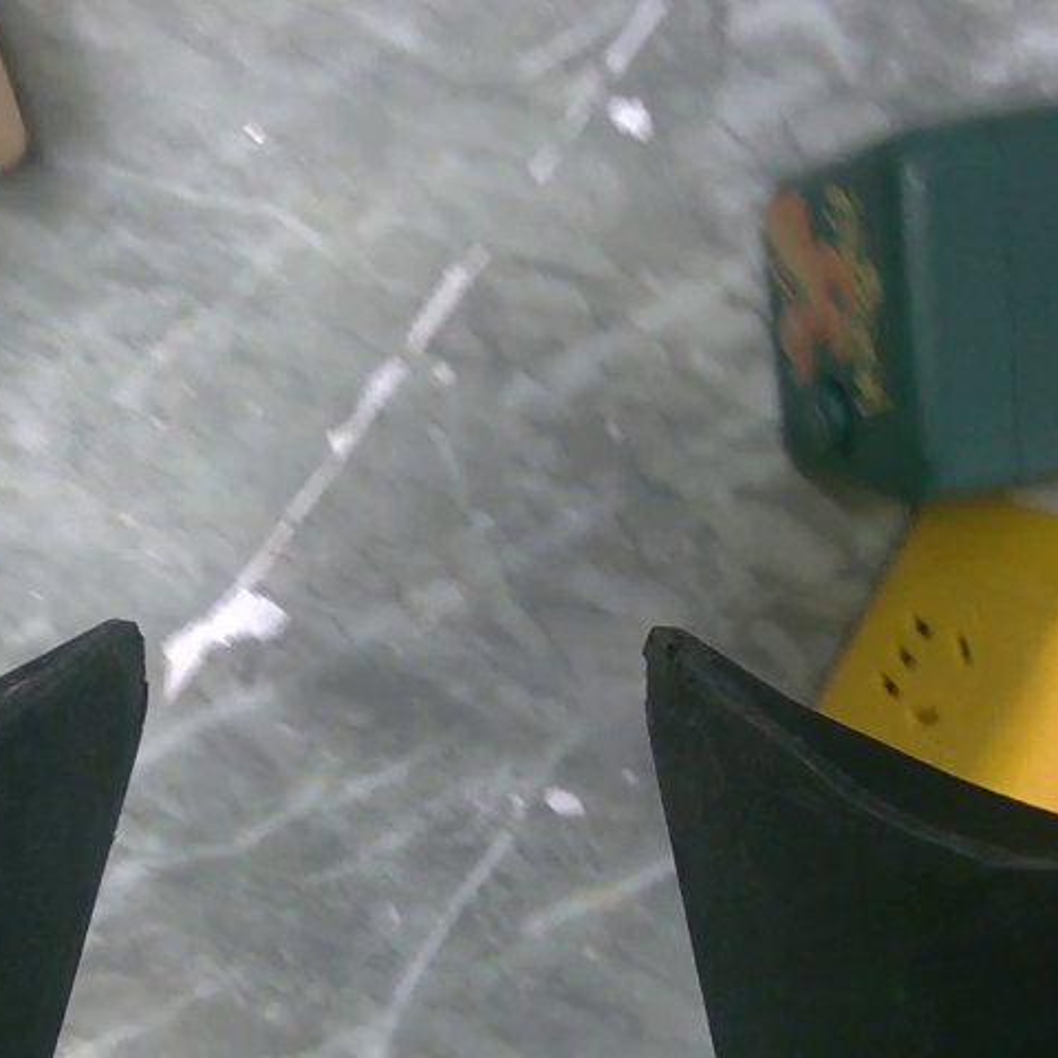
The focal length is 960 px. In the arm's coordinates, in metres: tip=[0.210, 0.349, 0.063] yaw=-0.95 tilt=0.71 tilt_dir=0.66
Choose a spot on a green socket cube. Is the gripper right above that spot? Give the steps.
Green socket cube: at (1030, 263)
Spot straight below the gripper: (409, 573)
Offset right in the picture ≈ 0.090 m
Offset up in the picture ≈ 0.057 m
Picture right, in the arm's axes = (cos(yaw), sin(yaw)) = (cos(-0.95), sin(-0.95)) = (0.582, -0.813)
Picture up, in the arm's axes = (-sin(yaw), cos(yaw)) = (0.813, 0.582)
Move = offset right × picture right + offset up × picture up = 0.090 × (0.582, -0.813) + 0.057 × (0.813, 0.582) = (0.099, -0.040) m
New position = tip + move = (0.210, 0.349) + (0.099, -0.040) = (0.309, 0.309) m
Length of the move = √(0.099² + (-0.040)²) = 0.107 m
Lined up (within 0.02 m)? 0.107 ≥ 0.02, so no
